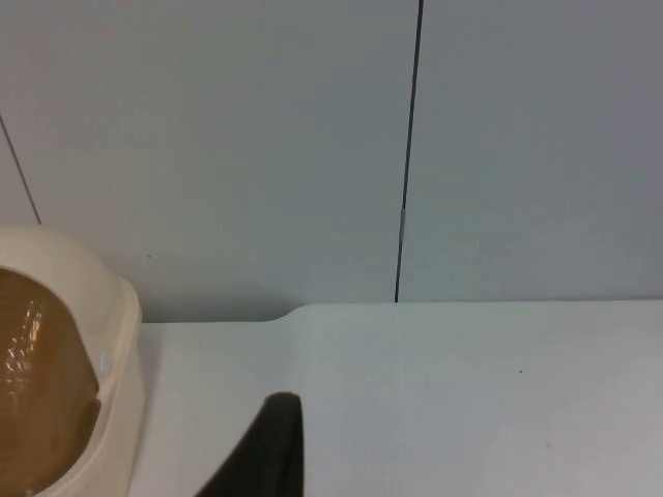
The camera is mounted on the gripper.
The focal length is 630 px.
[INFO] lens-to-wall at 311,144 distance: 24.1 in
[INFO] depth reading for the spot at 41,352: 18.9 in
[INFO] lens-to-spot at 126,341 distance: 21.7 in
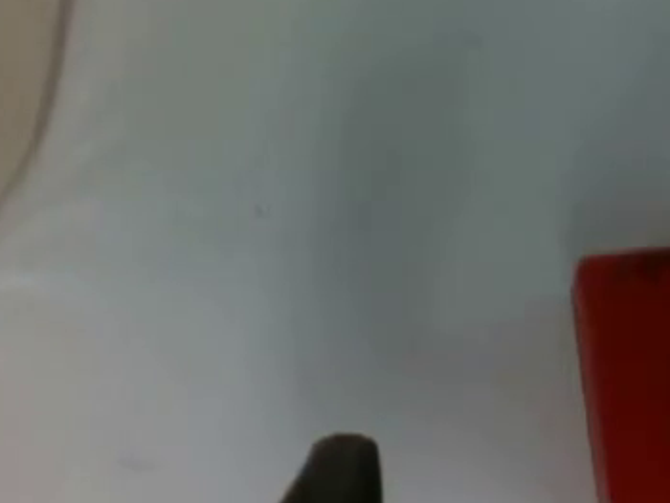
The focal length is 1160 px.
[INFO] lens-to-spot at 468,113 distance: 9.4 in
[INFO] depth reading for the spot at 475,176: 9.3 in
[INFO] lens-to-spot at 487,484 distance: 8.8 in
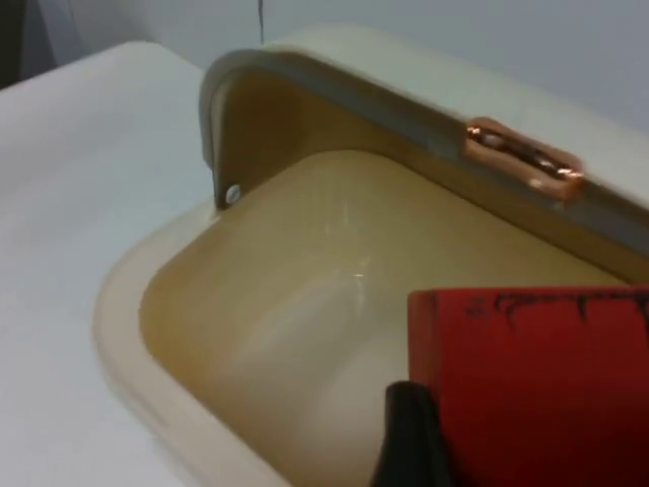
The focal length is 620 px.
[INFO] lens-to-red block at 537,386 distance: 3.8 in
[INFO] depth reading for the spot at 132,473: 15.0 in
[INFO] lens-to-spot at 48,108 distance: 25.7 in
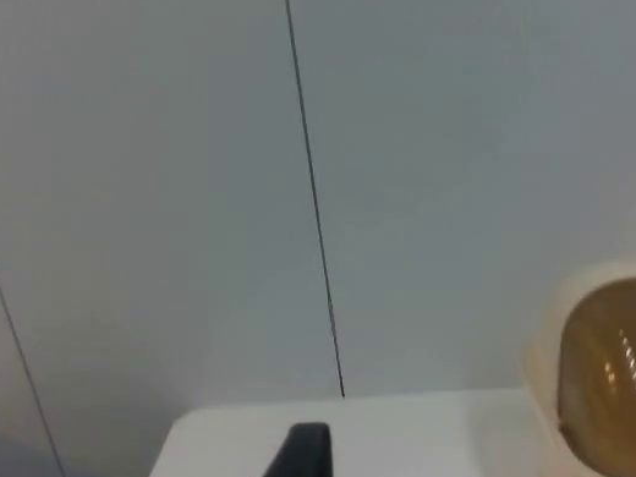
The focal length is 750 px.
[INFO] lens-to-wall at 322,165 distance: 32.1 in
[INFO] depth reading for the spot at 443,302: 34.5 in
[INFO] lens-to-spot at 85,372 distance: 37.6 in
